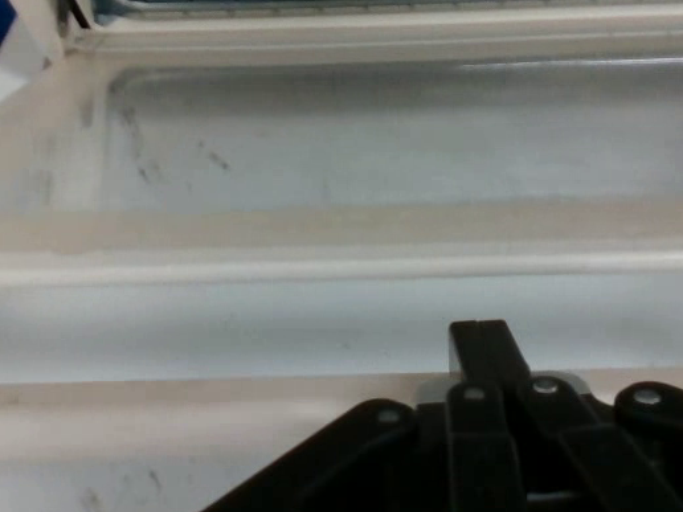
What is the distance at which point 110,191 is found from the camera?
450 millimetres

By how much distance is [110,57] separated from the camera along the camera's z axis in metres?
0.438

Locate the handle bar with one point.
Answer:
(200,271)

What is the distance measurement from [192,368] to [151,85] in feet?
0.579

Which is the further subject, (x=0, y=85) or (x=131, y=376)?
(x=0, y=85)

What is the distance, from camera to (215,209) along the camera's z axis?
0.444 metres

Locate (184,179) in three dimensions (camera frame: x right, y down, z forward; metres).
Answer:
(-0.088, -0.043, 0.453)

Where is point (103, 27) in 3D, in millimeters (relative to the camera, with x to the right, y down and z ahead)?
(-122, -118, 421)

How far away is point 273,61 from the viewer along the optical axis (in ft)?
1.438

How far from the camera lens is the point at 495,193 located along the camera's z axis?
43.7cm

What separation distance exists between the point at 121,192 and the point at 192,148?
0.153 ft

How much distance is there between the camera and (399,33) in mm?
417

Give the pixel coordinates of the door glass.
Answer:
(397, 143)

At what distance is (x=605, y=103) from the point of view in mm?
455

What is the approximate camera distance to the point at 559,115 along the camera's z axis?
1.489ft

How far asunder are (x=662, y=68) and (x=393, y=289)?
20.5 centimetres

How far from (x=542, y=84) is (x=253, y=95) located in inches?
6.58

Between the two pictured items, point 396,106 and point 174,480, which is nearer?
point 174,480
